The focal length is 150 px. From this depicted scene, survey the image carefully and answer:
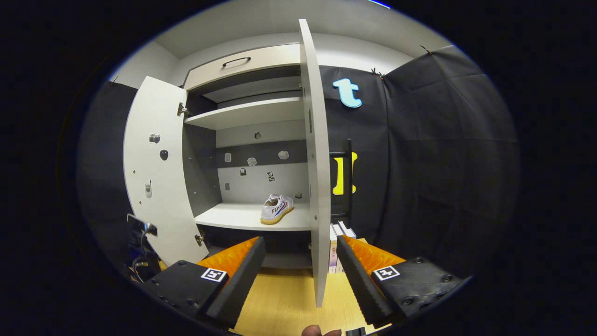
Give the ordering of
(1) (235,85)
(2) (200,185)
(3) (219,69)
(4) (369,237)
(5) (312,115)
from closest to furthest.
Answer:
(5) (312,115)
(3) (219,69)
(1) (235,85)
(2) (200,185)
(4) (369,237)

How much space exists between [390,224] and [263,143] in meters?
1.120

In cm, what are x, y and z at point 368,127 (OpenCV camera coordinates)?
(50.1, -36.5, 95.7)

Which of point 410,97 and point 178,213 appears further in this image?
point 410,97

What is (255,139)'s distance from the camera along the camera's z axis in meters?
0.703

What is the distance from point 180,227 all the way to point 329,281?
2.087 ft

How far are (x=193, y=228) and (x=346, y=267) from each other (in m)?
0.598

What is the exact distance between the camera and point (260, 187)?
0.729 m

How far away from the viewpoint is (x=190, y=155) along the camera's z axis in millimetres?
488

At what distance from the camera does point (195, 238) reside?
43.9 centimetres

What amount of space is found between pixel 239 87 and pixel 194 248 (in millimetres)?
779

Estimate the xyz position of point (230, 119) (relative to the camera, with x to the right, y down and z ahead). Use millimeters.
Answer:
(-280, -243, 531)

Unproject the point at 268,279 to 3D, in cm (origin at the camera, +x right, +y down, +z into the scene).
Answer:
(-13.5, 54.0, 49.2)

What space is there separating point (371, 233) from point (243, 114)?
1313 millimetres

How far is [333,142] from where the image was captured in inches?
37.65

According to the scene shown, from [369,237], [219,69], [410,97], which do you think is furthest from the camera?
[369,237]

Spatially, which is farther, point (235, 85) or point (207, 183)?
point (207, 183)

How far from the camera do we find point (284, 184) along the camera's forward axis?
722mm

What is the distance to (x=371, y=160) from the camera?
38.90 inches

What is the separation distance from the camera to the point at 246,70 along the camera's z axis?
0.378m

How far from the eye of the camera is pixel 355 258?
91mm

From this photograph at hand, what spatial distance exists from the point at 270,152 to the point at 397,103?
98.3 centimetres

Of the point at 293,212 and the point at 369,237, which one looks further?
the point at 369,237
